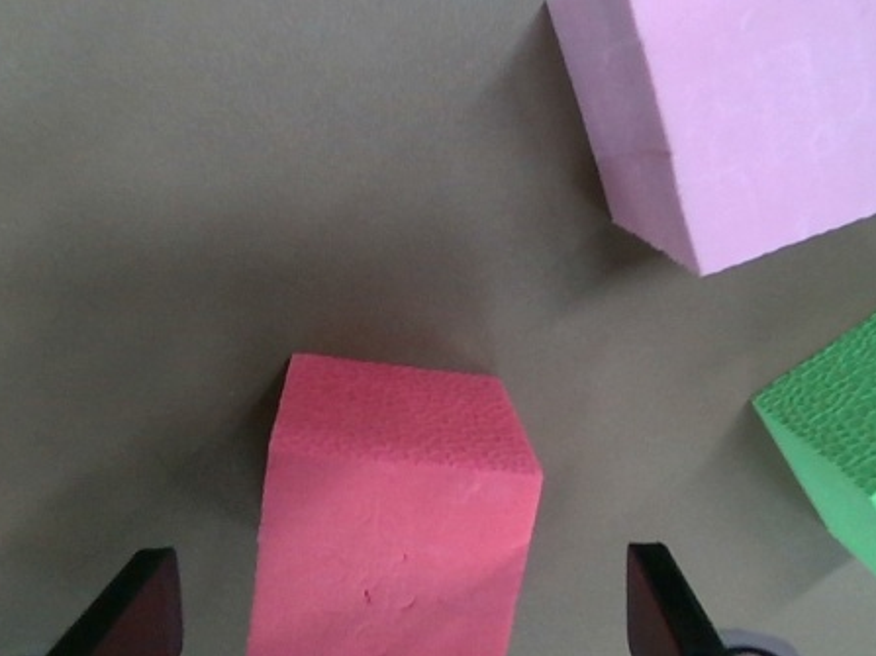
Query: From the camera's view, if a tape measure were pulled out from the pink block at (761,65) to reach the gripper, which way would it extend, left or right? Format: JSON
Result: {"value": "left"}
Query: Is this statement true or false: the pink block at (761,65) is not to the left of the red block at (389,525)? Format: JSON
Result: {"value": "true"}
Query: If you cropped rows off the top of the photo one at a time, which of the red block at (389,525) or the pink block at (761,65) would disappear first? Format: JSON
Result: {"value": "the pink block"}
